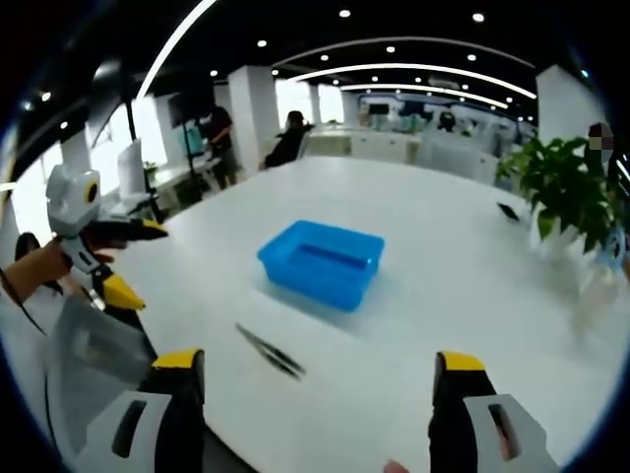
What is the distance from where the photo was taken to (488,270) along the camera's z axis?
0.302 m

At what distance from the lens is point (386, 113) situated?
4.302m

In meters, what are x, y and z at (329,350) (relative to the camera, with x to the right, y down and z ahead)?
(0.013, 0.120, 0.231)

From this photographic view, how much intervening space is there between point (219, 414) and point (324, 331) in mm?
171

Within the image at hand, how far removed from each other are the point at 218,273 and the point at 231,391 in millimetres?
234

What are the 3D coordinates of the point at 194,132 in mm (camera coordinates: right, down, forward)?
(-1088, -1041, 1378)

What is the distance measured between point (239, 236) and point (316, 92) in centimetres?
623.1

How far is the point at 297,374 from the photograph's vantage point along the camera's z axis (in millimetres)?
206

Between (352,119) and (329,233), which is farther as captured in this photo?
(352,119)

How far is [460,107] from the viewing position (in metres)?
3.288

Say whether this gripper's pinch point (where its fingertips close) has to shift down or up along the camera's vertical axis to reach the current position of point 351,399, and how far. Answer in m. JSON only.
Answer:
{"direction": "down", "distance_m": 0.095}

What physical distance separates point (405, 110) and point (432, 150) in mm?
4402

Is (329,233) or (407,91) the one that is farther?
(407,91)

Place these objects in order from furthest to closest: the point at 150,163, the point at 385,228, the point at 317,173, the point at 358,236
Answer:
1. the point at 150,163
2. the point at 317,173
3. the point at 385,228
4. the point at 358,236

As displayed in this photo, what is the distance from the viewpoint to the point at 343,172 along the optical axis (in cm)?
83.6

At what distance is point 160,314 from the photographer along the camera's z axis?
0.919 feet

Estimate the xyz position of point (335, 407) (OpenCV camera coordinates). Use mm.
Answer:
(18, 162, 171)

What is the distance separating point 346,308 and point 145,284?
437 mm

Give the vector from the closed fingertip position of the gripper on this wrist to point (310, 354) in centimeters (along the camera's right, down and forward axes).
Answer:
(-1.3, 6.2, 10.3)

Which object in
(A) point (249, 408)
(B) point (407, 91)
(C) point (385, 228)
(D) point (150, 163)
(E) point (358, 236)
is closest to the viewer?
(A) point (249, 408)

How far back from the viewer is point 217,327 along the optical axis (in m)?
0.264

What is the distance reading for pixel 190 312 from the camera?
0.287m

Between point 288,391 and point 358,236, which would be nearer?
point 288,391

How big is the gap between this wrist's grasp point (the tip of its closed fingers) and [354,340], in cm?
13.1

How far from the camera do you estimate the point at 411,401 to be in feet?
0.535

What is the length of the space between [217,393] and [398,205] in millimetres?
575

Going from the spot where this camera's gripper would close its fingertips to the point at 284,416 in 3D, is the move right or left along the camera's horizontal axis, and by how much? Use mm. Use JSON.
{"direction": "left", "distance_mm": 39}
